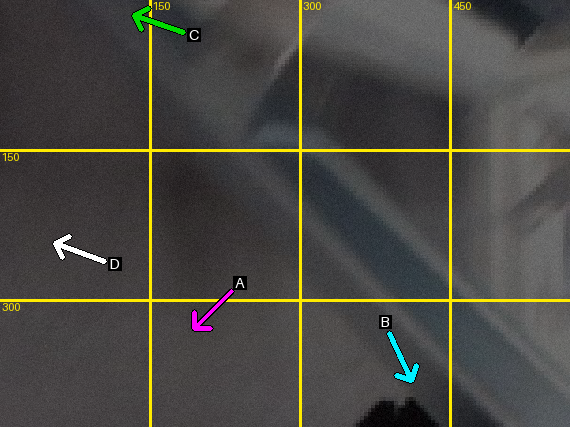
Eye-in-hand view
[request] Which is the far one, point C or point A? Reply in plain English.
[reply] Point A is the more distant one.
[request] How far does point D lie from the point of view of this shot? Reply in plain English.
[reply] It's 8.5 inches away.
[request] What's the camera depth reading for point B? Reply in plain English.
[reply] It's about 4.4 inches away.
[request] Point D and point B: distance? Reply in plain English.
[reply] Best guess: 5.0 inches.
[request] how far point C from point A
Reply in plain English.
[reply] Straight line: 5.1 inches.
